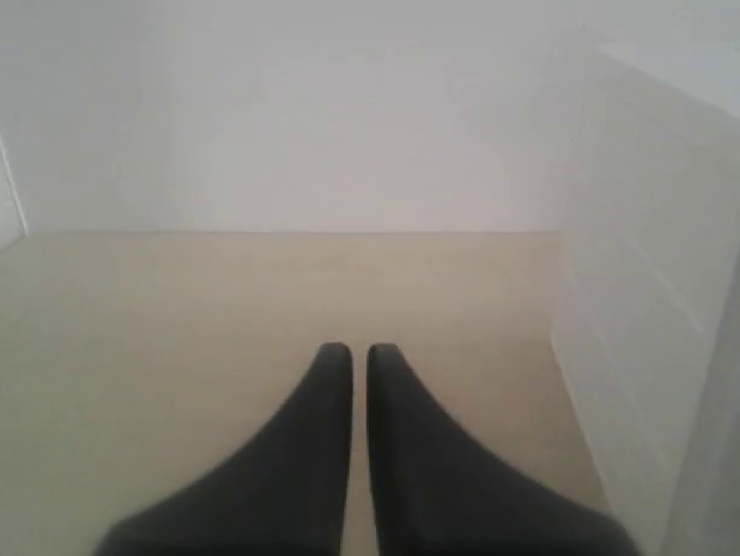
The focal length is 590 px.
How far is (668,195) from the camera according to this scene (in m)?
0.28

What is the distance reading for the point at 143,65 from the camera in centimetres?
61.7

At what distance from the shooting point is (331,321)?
53.8 cm

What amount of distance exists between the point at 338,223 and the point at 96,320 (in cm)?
28.2

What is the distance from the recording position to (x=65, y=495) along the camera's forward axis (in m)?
0.37

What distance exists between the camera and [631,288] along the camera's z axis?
0.32 m

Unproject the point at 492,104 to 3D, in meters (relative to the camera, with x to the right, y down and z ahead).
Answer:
(0.131, -0.185, 0.624)

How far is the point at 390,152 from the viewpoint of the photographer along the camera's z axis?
2.144 feet

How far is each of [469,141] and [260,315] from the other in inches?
11.68

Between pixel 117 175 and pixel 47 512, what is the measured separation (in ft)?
1.39

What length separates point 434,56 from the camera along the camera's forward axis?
1.973ft

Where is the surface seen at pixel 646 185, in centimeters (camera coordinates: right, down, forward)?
(14.0, -4.7, 30.2)

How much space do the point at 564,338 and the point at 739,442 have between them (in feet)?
0.74

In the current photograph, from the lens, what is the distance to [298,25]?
1.941ft

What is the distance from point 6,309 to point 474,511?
63.1 cm

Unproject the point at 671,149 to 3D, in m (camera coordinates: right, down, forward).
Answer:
(0.139, -0.060, 0.273)

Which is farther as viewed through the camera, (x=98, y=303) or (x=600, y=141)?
(x=98, y=303)

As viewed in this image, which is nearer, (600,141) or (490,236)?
(600,141)

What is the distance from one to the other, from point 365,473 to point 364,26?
1.830ft

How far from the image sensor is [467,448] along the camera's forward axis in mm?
75
